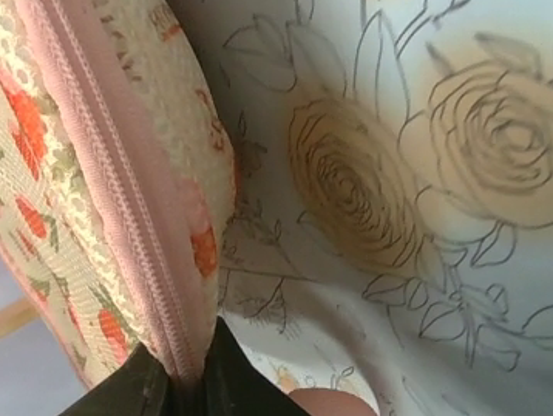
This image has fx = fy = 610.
Query: In the actual world, the surface at <450, 190> is how far from the surface at <238, 351>? (Unit: millimeters) No need to be exact.
Result: 48 millimeters
Query: Distance from camera to the surface at <434, 139>: does it exceed 40 millimeters?
Result: yes
Query: How far would I have to move to get from the surface at <437, 282> to the surface at <189, 177> in a straight line? (Unit: millimeters) No need to be exact.
Result: 52 millimeters
Query: Report the depth value at the surface at <450, 190>. (Unit: millimeters) No need to be exact.
Result: 106 millimeters
